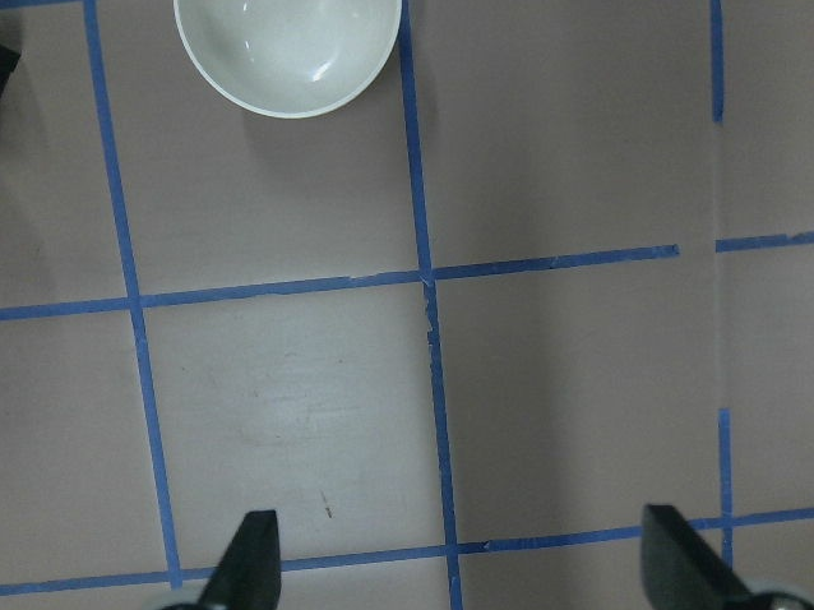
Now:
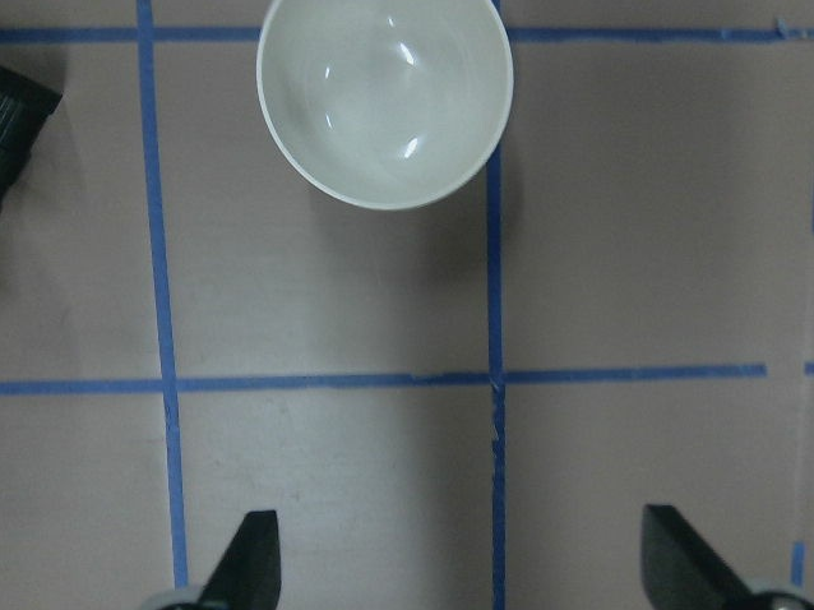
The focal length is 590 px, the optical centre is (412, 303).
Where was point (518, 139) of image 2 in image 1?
[424, 55]
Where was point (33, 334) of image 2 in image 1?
[14, 266]
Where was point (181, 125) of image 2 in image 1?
[125, 70]
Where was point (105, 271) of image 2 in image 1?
[71, 204]
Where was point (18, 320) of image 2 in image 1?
[0, 255]
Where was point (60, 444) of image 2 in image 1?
[45, 363]
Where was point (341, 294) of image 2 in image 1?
[278, 208]
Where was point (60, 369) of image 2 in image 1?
[40, 295]
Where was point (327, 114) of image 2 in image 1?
[246, 43]
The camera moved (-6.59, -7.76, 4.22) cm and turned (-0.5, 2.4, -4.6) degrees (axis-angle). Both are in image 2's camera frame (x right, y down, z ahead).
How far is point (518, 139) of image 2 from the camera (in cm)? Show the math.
In image 1: (424, 55)
Lens distortion: small
Without the rotation = (424, 55) rotated by (0.5, -2.4, 4.6) degrees = (419, 50)
Shift in x = 419 - 518 = -99 px
Pixels from centre = 419 - 412 = 7 px
Depth = (focal length * move right - pixels from centre * move ahead) / shift = (590 * (-6.59) - 7 * 4.22) / (-99) = (-3888.1 - 29.54) / (-99) = -3917.64 / (-99) = 39.6 cm
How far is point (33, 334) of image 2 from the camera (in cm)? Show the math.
In image 1: (14, 266)
Lens distortion: small
Without the rotation = (14, 266) rotated by (0.5, -2.4, 4.6) degrees = (-19, 226)
Shift in y = 226 - 334 = -108 px
Pixels from centre = 226 - 303 = -77 px
Depth = (focal length * move down - pixels from centre * move ahead) / shift = (590 * (-7.76) - (-77) * 4.22) / (-108) = (-4578.4 - (-324.94)) / (-108) = -4253.46 / (-108) = 39.4 cm
